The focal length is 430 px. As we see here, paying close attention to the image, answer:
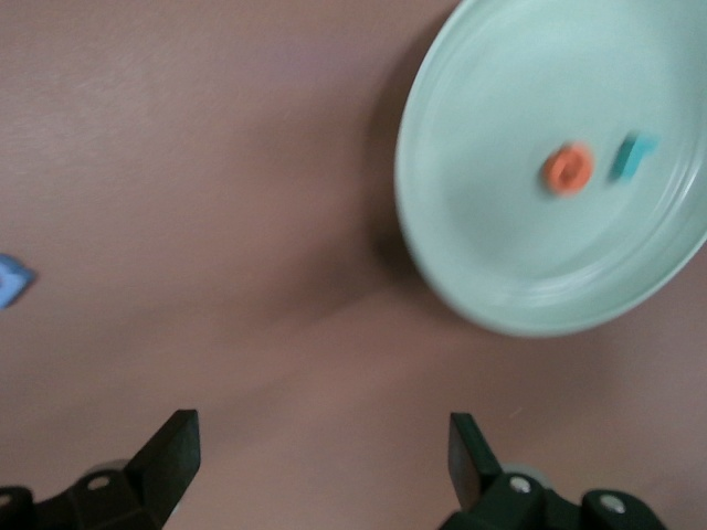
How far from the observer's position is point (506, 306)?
25.5cm

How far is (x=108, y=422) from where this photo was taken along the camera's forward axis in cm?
25.7

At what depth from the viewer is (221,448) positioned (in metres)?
0.28

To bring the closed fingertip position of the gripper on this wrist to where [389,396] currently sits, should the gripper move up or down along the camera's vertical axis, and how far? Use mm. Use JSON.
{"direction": "down", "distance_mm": 27}

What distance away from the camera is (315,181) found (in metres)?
0.23

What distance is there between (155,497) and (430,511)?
0.883 feet

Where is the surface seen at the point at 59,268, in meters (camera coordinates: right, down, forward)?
(-0.155, 0.001, 0.222)

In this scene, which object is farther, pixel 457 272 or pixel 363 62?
pixel 457 272

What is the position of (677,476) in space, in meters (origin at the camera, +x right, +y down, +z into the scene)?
(0.270, 0.176, 0.356)

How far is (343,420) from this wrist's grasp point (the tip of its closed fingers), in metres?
0.13

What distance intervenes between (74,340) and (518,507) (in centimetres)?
24.0

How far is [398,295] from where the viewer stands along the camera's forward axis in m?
0.26

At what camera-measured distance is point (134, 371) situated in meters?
0.25

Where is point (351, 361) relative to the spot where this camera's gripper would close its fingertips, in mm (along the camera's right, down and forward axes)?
(8, 0, 105)

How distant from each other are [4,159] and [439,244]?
0.22 meters

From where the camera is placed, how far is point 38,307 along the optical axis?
22.7 centimetres

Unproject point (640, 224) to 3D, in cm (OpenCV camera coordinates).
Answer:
(17.4, -2.6, 25.9)

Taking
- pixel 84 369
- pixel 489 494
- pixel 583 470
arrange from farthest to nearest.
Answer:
1. pixel 583 470
2. pixel 84 369
3. pixel 489 494

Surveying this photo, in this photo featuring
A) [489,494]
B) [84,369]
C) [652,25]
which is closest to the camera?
[489,494]

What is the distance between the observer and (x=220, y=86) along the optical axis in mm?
204

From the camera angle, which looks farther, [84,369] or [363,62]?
[84,369]

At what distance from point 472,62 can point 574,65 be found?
0.06m

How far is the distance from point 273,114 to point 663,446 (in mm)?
386

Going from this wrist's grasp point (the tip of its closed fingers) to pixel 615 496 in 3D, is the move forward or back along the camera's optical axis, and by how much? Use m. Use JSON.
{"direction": "back", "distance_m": 0.067}

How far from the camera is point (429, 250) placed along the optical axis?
23.3 centimetres

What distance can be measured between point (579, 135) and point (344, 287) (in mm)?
157

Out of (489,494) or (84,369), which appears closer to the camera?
(489,494)
